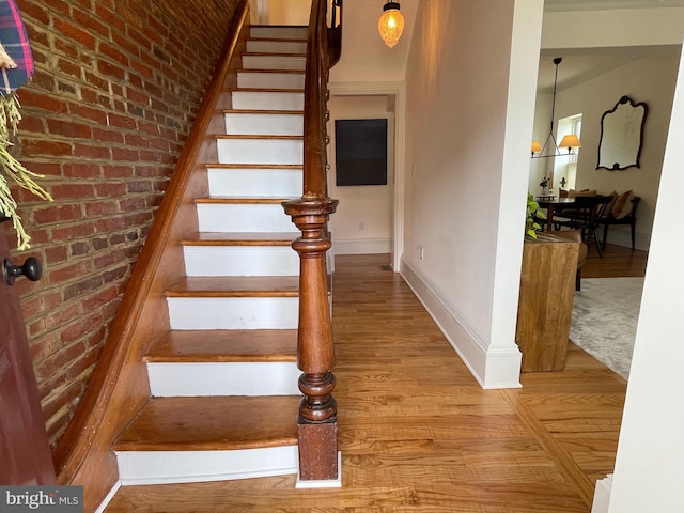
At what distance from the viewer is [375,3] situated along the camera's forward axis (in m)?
3.27

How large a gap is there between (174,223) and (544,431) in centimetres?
196

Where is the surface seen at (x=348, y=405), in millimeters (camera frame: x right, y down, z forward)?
(34, 730, 1713)

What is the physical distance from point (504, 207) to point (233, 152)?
68.0 inches

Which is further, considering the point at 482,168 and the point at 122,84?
the point at 482,168

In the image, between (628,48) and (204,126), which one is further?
(628,48)

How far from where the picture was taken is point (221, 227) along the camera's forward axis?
2.09m

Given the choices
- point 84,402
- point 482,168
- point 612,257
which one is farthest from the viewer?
point 612,257

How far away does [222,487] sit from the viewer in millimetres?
1258

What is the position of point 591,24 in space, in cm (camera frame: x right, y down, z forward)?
(229, -213, 321)

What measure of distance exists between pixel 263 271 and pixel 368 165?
11.5ft

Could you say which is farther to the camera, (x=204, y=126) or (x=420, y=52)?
(x=420, y=52)

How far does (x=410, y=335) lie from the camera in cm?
251

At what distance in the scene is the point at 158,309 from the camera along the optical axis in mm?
1563

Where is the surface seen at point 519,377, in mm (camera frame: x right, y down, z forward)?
(993, 677, 1952)

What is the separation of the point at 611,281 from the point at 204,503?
4.13m

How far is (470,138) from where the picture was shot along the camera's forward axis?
207 cm

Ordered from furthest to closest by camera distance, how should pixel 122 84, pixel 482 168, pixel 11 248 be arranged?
1. pixel 482 168
2. pixel 122 84
3. pixel 11 248

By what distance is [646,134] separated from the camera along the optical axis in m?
4.98

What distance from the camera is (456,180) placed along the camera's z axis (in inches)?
91.6

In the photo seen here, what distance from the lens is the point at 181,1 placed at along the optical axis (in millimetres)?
1991

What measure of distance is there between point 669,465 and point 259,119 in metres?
2.59

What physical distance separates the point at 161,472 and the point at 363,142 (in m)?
4.51
